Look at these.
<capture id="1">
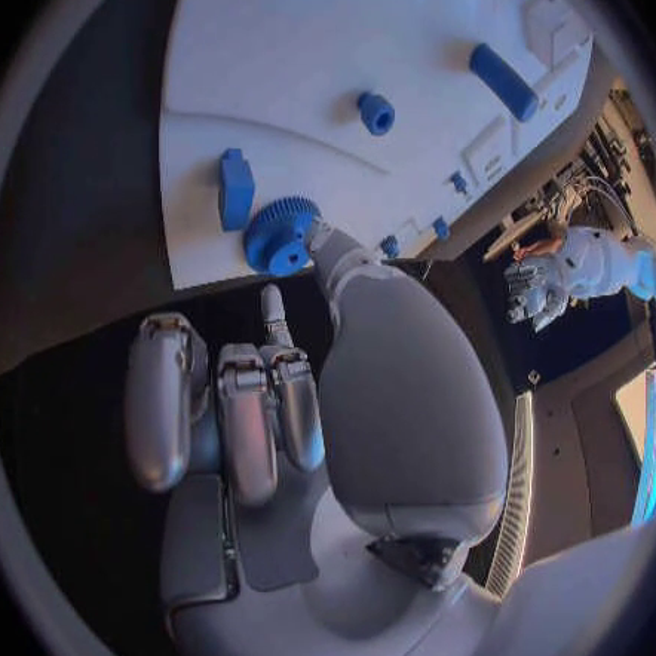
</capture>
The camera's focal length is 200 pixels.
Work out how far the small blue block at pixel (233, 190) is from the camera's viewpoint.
6.4 centimeters

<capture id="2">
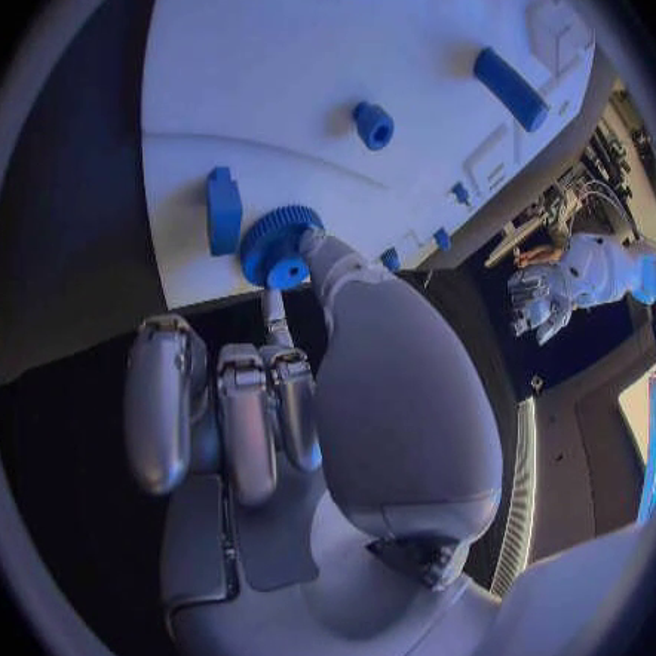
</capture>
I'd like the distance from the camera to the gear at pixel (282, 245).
11.8 centimeters

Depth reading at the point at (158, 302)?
11.5 centimeters

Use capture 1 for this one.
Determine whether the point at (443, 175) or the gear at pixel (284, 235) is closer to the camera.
the gear at pixel (284, 235)

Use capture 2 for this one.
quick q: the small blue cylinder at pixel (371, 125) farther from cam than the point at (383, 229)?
no

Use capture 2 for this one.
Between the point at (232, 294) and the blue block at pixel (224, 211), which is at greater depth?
the point at (232, 294)

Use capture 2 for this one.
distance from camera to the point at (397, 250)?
24.7 centimeters

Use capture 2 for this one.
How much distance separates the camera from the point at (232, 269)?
13.0 centimeters

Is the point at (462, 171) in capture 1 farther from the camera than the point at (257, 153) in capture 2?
yes

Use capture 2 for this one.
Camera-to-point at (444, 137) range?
9.4 centimeters

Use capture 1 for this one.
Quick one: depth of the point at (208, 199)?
8.6 centimeters

